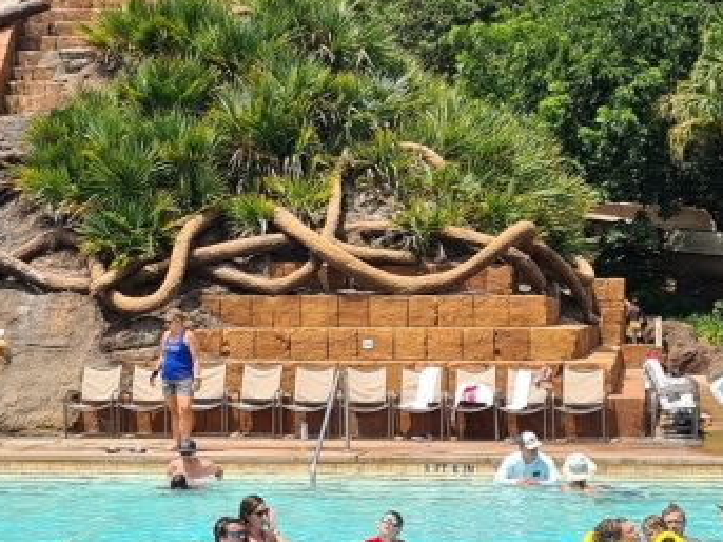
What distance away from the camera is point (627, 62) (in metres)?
30.5

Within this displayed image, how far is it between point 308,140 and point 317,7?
249 centimetres

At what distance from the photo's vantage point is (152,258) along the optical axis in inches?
715

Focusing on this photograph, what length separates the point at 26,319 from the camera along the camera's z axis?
18203 millimetres

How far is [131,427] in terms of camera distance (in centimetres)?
1694

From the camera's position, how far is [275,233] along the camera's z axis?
60.0ft

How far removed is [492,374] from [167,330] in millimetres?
3234

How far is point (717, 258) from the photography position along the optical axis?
30717 mm

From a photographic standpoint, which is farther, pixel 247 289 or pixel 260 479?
pixel 247 289

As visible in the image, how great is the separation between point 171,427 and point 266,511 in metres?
5.49

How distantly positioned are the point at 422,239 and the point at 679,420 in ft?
10.8

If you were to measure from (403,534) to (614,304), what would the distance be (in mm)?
8261

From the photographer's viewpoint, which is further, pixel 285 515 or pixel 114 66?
pixel 114 66

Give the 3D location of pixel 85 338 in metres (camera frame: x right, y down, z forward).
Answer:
(-2.71, 0.66, 17.90)

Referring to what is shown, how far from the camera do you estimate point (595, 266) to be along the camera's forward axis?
29.8m

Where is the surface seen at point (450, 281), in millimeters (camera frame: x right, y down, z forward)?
(853, 98, 17576)

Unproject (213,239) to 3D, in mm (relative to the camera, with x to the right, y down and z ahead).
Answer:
(-1507, -325, 18577)

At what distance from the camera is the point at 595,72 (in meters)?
30.3

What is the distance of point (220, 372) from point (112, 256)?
79.0 inches

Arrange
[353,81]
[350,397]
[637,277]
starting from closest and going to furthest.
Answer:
1. [350,397]
2. [353,81]
3. [637,277]

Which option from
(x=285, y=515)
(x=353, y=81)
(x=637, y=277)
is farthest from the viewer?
(x=637, y=277)

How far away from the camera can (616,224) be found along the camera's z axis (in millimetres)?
29848

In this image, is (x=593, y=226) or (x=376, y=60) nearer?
(x=376, y=60)
